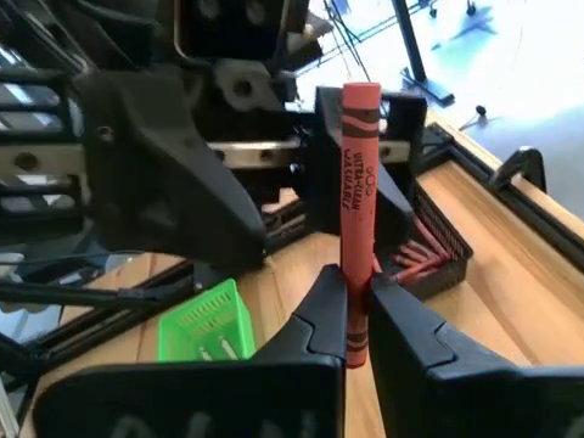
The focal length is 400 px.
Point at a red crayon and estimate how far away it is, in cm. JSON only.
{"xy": [358, 206], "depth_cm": 9.4}
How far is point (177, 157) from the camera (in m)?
0.103
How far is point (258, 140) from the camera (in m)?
0.167
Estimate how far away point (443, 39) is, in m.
2.963
